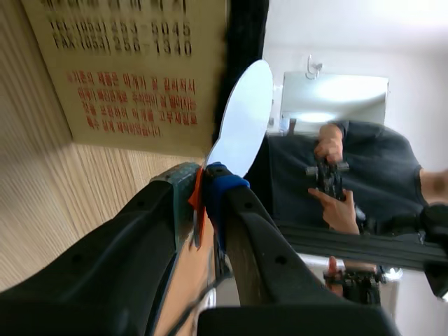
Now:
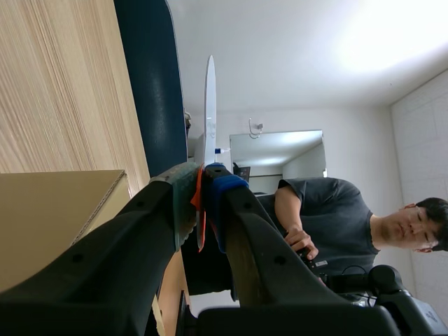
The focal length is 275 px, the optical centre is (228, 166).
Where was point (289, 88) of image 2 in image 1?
[361, 21]
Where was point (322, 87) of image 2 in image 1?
[401, 23]
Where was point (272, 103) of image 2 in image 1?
[337, 40]
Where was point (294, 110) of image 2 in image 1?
[360, 51]
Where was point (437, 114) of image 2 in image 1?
out of view
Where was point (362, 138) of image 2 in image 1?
[434, 92]
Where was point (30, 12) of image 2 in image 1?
out of view
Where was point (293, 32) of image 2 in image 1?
out of view
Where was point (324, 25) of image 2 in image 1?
out of view
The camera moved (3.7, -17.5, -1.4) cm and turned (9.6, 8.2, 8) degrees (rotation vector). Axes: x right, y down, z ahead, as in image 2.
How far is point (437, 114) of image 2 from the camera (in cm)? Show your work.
Same point in image 1: out of view, so can't triangulate
Estimated depth ≈ 218.8 cm
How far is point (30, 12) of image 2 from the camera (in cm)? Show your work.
Same point in image 1: out of view, so can't triangulate
Estimated depth ≈ 24.4 cm
